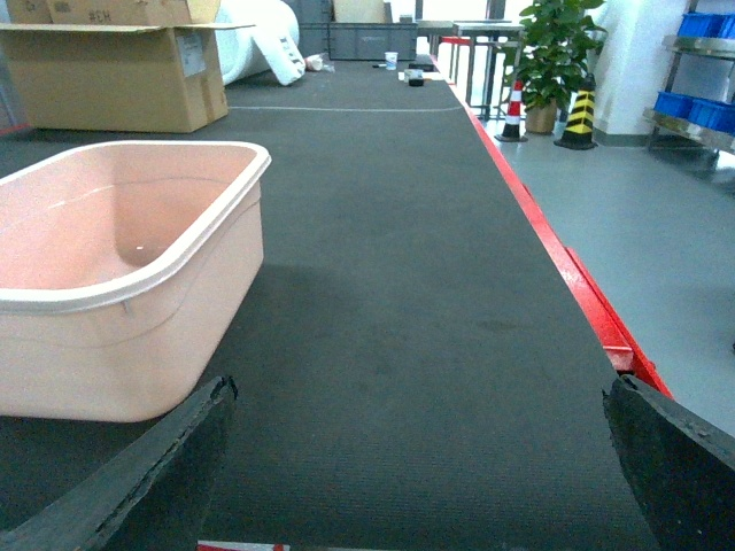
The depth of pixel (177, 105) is 45.7 in.
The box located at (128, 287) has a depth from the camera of 10.5 in.
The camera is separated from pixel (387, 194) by 32.4 in.
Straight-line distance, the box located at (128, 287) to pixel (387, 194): 23.7 in.
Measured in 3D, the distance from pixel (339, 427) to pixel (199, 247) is 6.9 in.
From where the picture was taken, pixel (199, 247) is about 12.8 in away.
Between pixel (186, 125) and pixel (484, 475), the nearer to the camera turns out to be pixel (484, 475).
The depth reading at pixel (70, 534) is 2.4 in.
